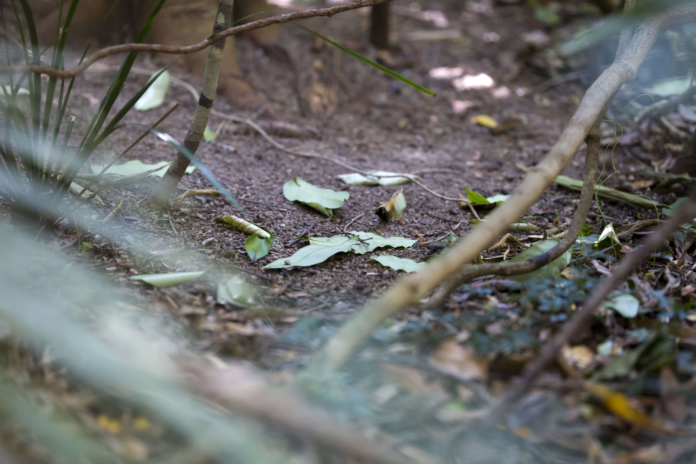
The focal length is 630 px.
Which one is less deep in the scene, the pale green leaf on soil near (363,245) or the dead leaf fragment near (460,361)?
The dead leaf fragment.
Whats the length of the pale green leaf on soil near (363,245)
A rough figure will do. Spell it out.
Seventeen centimetres.
wondering how long the fallen green leaf near (137,168) is
A rough figure will do. Spell it out.
Nineteen centimetres.
